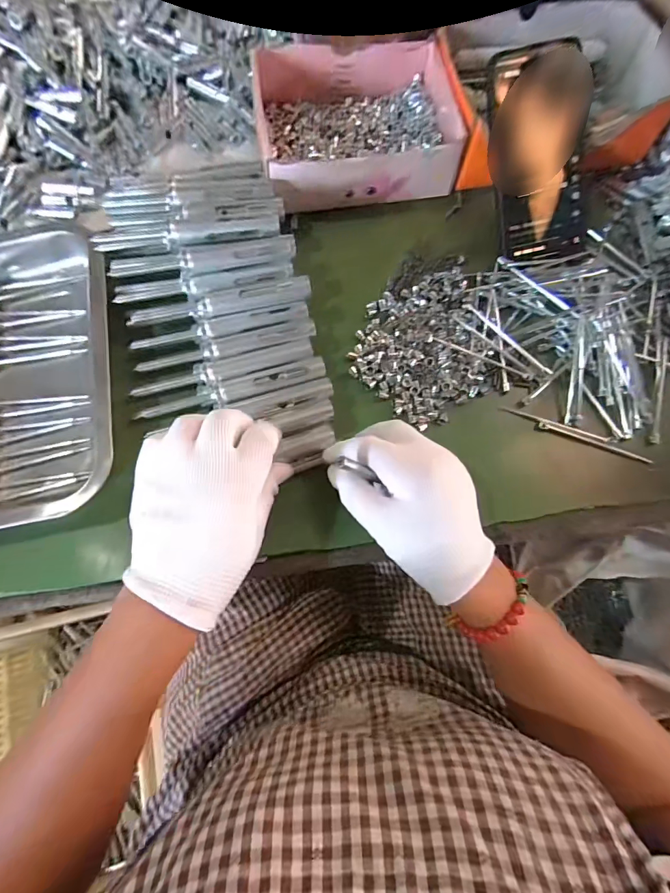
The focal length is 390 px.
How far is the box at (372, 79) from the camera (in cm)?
37.1
